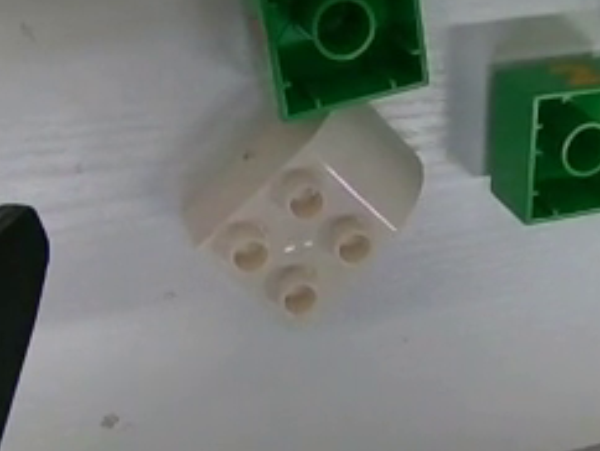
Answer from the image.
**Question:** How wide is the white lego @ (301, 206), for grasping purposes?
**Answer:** 1.9 in

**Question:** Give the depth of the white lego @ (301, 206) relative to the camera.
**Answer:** 8.0 in

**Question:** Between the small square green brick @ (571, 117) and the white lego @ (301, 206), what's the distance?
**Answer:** 2.5 in

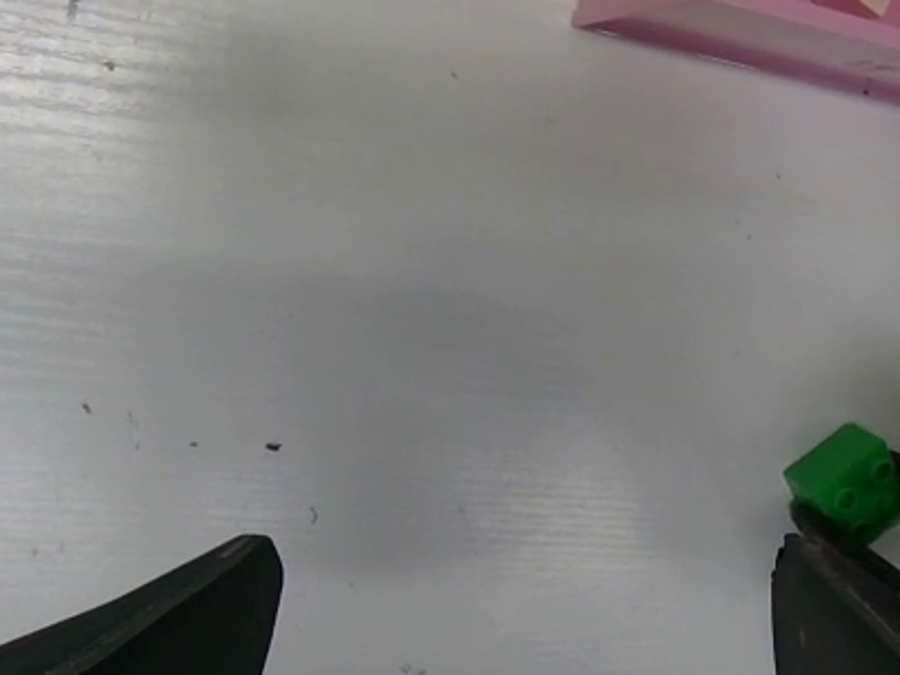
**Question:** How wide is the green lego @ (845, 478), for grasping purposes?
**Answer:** 1.2 in

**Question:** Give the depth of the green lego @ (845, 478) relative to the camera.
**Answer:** 11.9 in

